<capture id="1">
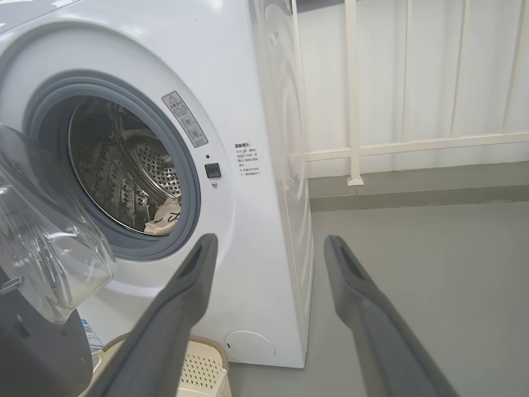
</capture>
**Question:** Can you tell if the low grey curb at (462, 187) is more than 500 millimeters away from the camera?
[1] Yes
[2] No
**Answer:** 1

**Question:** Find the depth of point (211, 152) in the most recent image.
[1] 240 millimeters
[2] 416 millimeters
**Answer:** 2

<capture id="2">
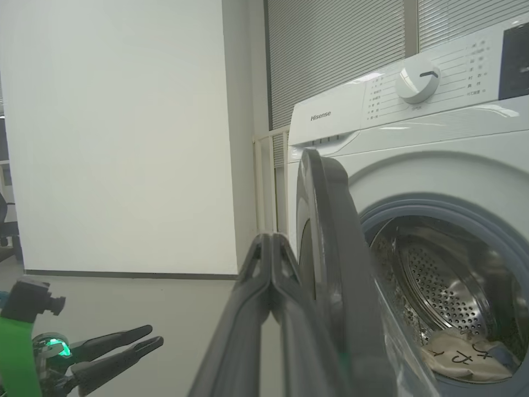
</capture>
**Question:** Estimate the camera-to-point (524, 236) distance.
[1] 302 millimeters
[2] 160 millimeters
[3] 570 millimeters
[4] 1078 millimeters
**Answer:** 1

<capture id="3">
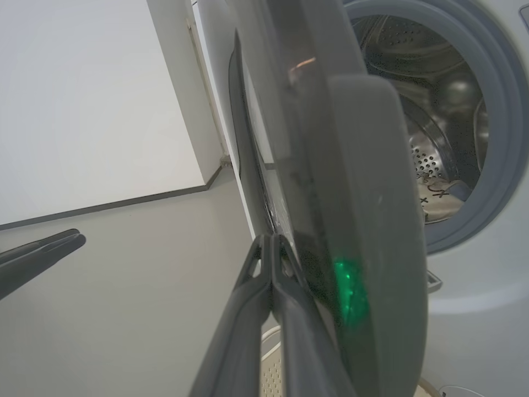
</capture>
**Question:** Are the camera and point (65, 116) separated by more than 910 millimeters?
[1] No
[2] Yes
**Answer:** 2

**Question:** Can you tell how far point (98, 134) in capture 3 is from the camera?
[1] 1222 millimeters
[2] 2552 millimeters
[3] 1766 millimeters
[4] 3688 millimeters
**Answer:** 3

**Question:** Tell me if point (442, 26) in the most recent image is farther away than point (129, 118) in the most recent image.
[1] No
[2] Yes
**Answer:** 1

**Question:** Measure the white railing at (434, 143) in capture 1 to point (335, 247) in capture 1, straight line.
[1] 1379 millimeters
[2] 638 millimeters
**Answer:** 1

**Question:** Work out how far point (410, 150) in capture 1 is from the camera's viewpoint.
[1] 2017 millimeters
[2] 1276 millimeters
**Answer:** 2

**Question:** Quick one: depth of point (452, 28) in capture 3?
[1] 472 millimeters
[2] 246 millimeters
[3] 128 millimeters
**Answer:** 2

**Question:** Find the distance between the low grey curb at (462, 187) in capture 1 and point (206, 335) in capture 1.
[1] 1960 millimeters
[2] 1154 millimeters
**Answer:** 2

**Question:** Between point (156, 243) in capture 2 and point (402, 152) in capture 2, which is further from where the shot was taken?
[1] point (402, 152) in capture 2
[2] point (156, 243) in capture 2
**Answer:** 2

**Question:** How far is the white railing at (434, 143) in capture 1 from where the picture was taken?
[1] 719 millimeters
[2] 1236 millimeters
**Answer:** 2

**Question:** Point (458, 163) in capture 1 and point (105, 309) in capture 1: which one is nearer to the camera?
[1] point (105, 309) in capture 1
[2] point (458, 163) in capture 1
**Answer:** 1

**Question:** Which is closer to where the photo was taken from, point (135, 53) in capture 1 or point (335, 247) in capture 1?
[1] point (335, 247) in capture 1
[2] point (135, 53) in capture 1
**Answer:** 1

